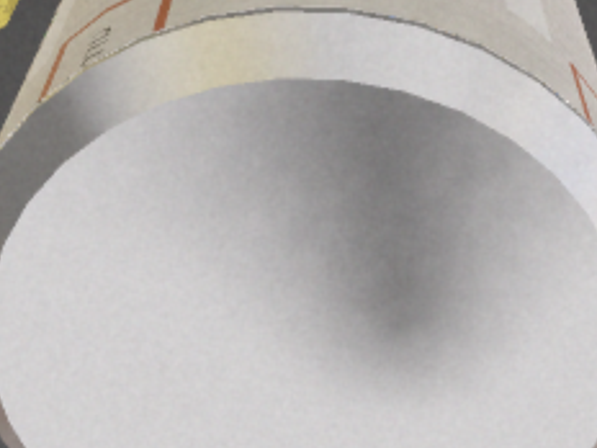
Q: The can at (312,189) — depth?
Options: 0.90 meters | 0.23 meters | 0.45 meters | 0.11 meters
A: 0.11 meters
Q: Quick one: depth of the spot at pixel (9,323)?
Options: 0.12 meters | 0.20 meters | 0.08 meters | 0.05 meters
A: 0.12 meters
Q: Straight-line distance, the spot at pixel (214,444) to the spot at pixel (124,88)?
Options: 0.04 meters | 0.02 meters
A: 0.04 meters
